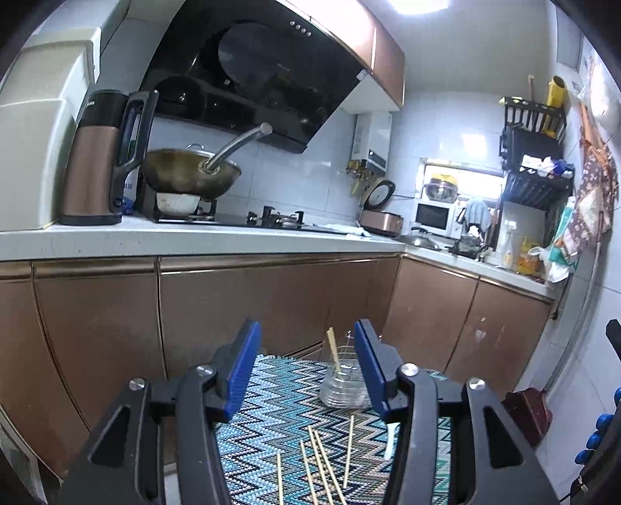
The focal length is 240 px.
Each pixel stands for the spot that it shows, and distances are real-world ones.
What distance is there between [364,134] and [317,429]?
1.684m

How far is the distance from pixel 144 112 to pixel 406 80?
204.3cm

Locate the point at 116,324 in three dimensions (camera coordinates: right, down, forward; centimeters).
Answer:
(-35.2, 11.6, 32.4)

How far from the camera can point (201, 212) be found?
2.265ft

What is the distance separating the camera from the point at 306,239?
0.630m

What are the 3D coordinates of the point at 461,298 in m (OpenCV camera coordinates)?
(0.772, 0.187, 1.002)

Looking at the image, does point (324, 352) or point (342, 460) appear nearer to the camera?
point (342, 460)

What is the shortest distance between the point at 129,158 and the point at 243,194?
78.7cm

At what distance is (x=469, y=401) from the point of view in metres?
0.060

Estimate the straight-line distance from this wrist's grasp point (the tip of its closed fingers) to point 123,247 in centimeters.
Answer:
35.9

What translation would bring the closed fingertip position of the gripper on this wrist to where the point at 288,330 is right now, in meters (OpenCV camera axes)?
(-0.055, 0.171, 0.562)

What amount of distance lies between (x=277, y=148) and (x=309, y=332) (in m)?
0.916

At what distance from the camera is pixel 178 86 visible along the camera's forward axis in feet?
1.918

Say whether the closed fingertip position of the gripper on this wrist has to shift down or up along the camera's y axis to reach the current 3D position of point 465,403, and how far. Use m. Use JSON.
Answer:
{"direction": "down", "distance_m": 0.018}

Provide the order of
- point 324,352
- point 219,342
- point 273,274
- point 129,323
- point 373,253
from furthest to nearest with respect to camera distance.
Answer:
point 373,253
point 324,352
point 273,274
point 219,342
point 129,323

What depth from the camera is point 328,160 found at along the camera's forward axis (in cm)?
143.7

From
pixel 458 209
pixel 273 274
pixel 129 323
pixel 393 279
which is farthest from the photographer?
pixel 458 209

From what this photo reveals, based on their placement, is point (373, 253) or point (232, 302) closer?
point (232, 302)

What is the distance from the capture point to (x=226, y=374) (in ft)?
0.263

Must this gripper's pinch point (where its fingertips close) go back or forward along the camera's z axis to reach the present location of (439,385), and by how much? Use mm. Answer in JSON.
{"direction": "back", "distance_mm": 55}

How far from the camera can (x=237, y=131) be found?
2.944 feet

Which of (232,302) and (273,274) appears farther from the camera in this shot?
(273,274)

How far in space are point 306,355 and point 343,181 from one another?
4.009ft

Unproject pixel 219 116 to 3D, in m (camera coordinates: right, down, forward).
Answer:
(-0.358, -0.587, 0.792)

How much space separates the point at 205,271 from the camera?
0.448 m

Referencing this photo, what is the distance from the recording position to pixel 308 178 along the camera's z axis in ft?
4.450

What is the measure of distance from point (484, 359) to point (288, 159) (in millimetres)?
1496
